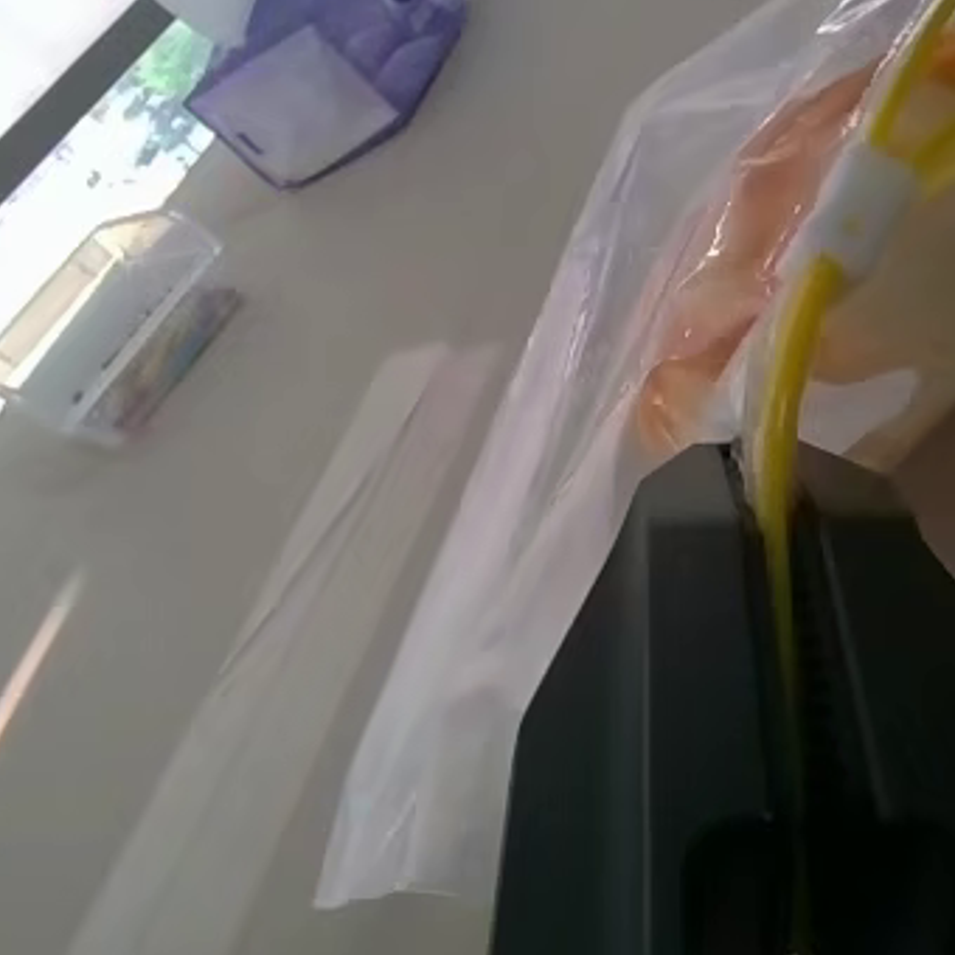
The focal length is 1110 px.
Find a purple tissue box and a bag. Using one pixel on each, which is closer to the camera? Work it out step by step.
Purple tissue box: at (338, 60), depth ≈ 46.4 cm
Bag: at (655, 374), depth ≈ 17.0 cm
Compare the depths: 17.0 < 46.4
Closer to the camera: bag
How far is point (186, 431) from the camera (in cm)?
41.7
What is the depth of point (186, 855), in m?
0.244
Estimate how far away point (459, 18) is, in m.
0.526
